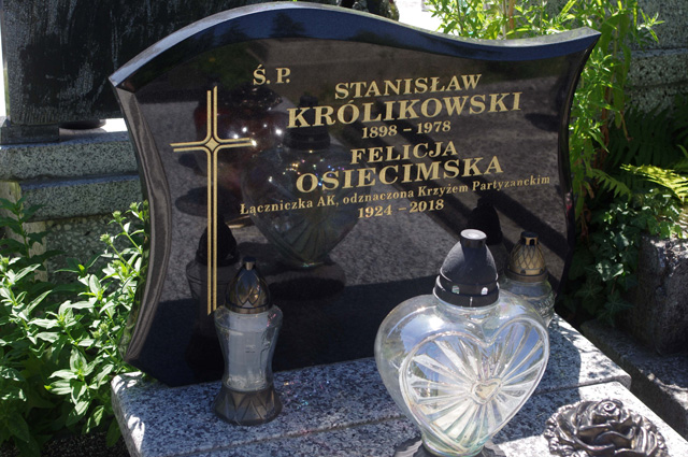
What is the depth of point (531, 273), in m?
1.776
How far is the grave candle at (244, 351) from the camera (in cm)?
166.5
